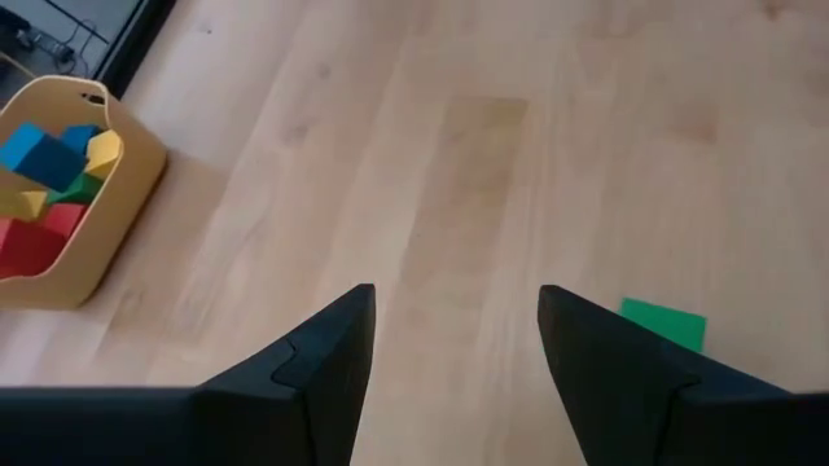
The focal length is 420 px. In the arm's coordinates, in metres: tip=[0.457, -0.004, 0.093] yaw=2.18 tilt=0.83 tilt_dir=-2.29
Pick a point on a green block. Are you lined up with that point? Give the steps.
Green block: at (680, 325)
Spot straight below the gripper: (493, 365)
Error right in the image ≈ 0.074 m
Error up in the image ≈ 0.008 m
Image right, in the arm's axes = (cos(yaw), sin(yaw)) = (cos(2.18), sin(2.18)) = (-0.572, 0.820)
Image up, in the arm's axes = (-sin(yaw), cos(yaw)) = (-0.820, -0.572)
Move = error right · image right + error up · image up = 0.074 · (-0.572, 0.820) + 0.008 · (-0.820, -0.572) = (-0.049, 0.056) m
Target = tip + move = (0.457, -0.004) + (-0.049, 0.056) = (0.408, 0.052) m
Distance to move = √((-0.049)² + 0.056²) = 0.074 m
Lined up (within 0.02 m)? 0.074 ≥ 0.02, so no
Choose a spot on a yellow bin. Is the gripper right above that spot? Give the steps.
Yellow bin: at (49, 104)
Spot straight below the gripper: (493, 365)
Error right in the image ≈ -0.297 m
Error up in the image ≈ 0.184 m
Image right, in the arm's axes = (cos(yaw), sin(yaw)) = (cos(2.18), sin(2.18)) = (-0.572, 0.820)
Image up, in the arm's axes = (-sin(yaw), cos(yaw)) = (-0.820, -0.572)
Move = error right · image right + error up · image up = -0.297 · (-0.572, 0.820) + 0.184 · (-0.820, -0.572) = (0.019, -0.349) m
Target = tip + move = (0.457, -0.004) + (0.019, -0.349) = (0.476, -0.353) m
Distance to move = √(0.019² + (-0.349)²) = 0.350 m
Lined up (within 0.02 m)? 0.350 ≥ 0.02, so no
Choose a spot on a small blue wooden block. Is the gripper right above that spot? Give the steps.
Small blue wooden block: at (35, 155)
Spot straight below the gripper: (493, 365)
Error right in the image ≈ -0.270 m
Error up in the image ≈ 0.129 m
Image right, in the arm's axes = (cos(yaw), sin(yaw)) = (cos(2.18), sin(2.18)) = (-0.572, 0.820)
Image up, in the arm's axes = (-sin(yaw), cos(yaw)) = (-0.820, -0.572)
Move = error right · image right + error up · image up = -0.270 · (-0.572, 0.820) + 0.129 · (-0.820, -0.572) = (0.049, -0.295) m
Target = tip + move = (0.457, -0.004) + (0.049, -0.295) = (0.506, -0.299) m
Distance to move = √(0.049² + (-0.295)²) = 0.299 m
Lined up (within 0.02 m)? 0.299 ≥ 0.02, so no
